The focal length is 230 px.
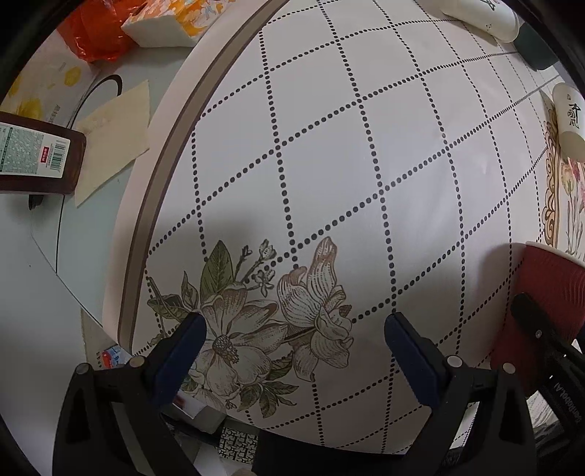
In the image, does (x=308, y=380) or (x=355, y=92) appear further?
(x=308, y=380)

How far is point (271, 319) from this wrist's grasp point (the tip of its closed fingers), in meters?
0.04

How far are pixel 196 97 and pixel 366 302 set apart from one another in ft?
0.73

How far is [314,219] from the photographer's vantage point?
6.01 inches

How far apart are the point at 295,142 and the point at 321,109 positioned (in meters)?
0.03

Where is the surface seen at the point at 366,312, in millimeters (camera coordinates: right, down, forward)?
(52, 48, 155)

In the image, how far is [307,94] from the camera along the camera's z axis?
143 mm

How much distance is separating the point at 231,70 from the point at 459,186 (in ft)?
0.70

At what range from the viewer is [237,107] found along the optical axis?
0.15 metres

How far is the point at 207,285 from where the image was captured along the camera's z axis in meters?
0.17

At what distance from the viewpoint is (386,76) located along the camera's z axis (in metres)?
0.13

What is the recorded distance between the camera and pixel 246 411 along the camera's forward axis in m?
0.18

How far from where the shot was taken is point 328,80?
0.14 meters

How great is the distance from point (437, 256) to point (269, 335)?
0.14m

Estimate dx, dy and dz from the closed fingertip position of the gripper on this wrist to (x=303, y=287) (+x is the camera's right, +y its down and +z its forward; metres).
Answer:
(0.006, -0.006, 0.028)

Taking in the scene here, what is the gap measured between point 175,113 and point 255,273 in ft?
0.54

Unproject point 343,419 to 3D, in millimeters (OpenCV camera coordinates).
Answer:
(46, 164, 164)

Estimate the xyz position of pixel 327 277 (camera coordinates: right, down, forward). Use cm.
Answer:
(2.2, 2.1, 15.6)

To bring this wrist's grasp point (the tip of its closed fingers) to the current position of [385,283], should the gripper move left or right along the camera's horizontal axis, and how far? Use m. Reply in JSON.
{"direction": "right", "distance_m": 0.065}

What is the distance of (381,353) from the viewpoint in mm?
155

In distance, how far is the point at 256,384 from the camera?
0.17 meters

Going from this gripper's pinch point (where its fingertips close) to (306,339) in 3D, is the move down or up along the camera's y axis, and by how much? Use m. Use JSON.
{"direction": "down", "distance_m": 0.036}

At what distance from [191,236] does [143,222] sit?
59mm

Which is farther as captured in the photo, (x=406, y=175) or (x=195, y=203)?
(x=195, y=203)
